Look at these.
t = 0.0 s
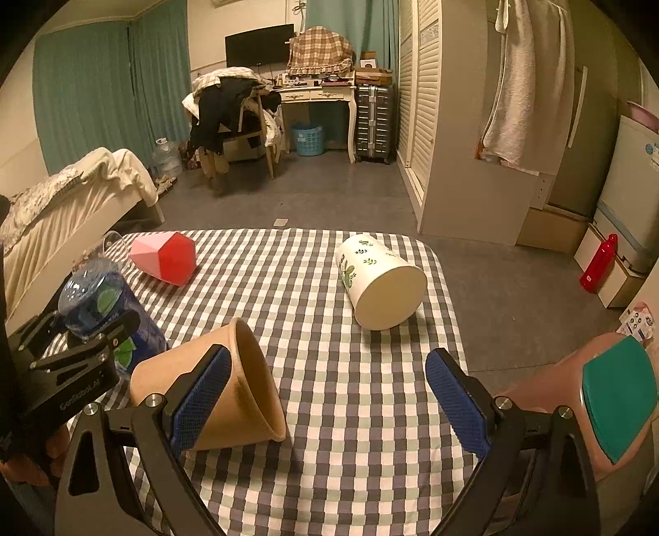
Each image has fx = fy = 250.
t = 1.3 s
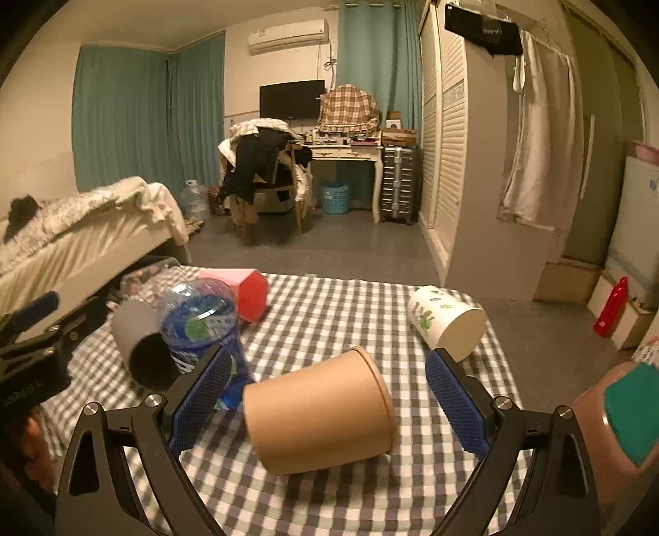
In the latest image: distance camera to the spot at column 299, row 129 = 2.38m
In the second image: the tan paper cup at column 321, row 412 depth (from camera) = 0.14m
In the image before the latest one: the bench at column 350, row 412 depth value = 0.18m
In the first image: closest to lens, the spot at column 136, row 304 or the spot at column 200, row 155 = The spot at column 136, row 304
